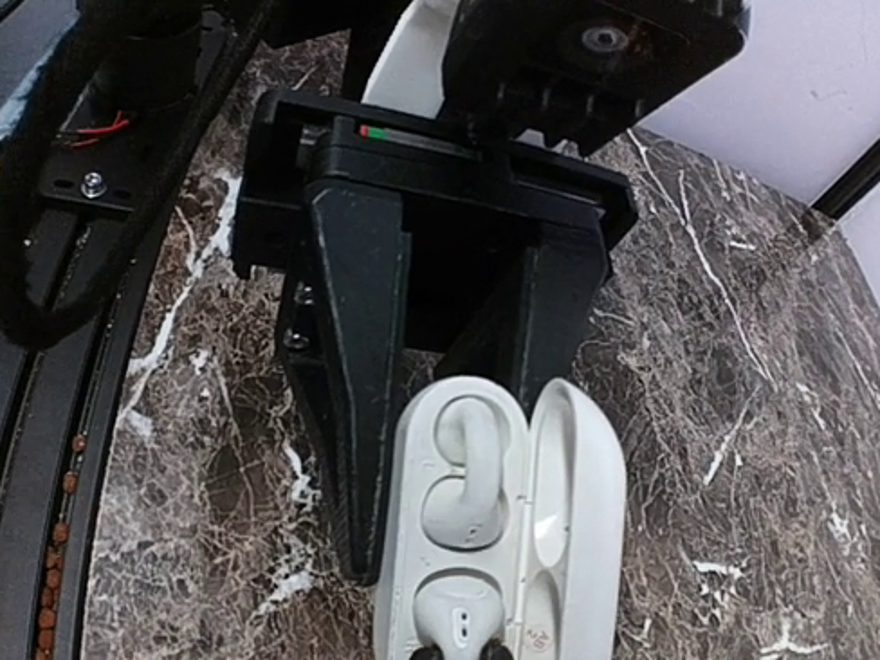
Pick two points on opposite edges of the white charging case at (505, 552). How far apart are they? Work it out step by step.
True size ≈ 4.0 cm
Endpoints: (387, 540), (618, 565)
Apparent size = √((618 − 387)² + (565 − 540)²) = 232 px
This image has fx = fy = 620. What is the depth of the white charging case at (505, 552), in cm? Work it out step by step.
Distance from the camera = focal length × true size ÷ apparent size = 620 × 4.0 ÷ 232 = 10.7 cm
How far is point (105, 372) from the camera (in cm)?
24.3
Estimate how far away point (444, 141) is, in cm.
13.8
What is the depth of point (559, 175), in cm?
15.1
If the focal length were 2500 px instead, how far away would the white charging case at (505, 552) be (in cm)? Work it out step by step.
Distance from the camera = focal length × true size ÷ apparent size = 2500 × 4.0 ÷ 232 = 43.1 cm
